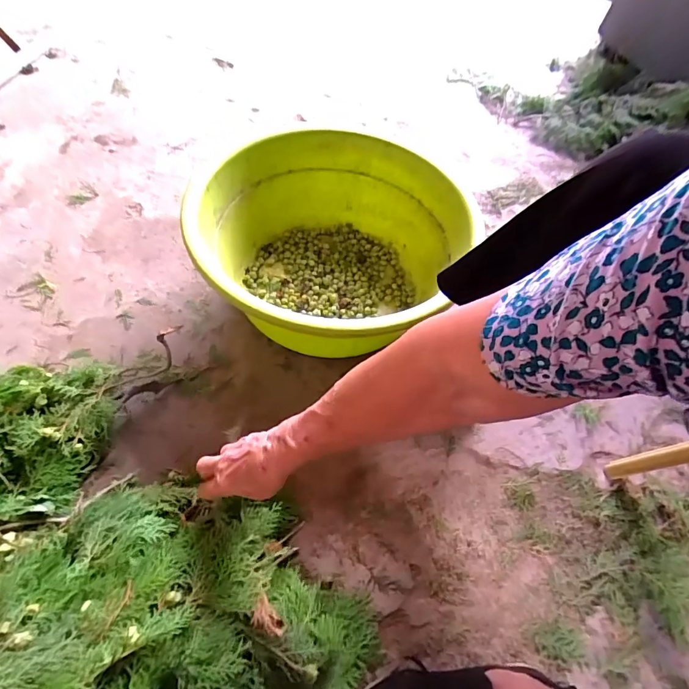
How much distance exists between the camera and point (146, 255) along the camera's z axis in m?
0.79

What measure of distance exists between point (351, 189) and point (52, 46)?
108.1 centimetres

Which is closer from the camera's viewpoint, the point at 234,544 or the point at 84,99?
the point at 234,544

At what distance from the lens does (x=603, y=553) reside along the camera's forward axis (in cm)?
58.3

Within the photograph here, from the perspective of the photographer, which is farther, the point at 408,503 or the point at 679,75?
the point at 679,75

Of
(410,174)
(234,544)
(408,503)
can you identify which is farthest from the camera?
(410,174)

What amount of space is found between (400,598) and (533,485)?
0.26m

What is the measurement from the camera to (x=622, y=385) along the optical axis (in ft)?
0.72

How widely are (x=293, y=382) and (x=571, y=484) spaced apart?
0.46 m

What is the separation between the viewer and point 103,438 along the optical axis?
0.57m

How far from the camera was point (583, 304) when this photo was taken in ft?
0.69

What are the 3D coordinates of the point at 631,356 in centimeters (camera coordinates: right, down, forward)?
(13.9, 0.6, 20.0)

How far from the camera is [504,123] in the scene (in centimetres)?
118.5

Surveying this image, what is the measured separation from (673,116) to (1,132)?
5.294 feet

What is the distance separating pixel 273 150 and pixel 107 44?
896 millimetres

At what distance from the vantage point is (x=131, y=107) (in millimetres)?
1079

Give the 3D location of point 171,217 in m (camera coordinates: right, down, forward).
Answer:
(-0.355, -0.262, 0.848)

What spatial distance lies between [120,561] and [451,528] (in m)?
0.42

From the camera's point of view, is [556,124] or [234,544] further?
[556,124]

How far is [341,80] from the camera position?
1.06 meters

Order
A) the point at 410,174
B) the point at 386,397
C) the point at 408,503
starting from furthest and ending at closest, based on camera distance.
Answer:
the point at 410,174, the point at 408,503, the point at 386,397

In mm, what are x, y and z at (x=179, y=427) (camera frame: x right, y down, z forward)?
(-245, 124, 614)

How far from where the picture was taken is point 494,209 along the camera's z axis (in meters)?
0.96
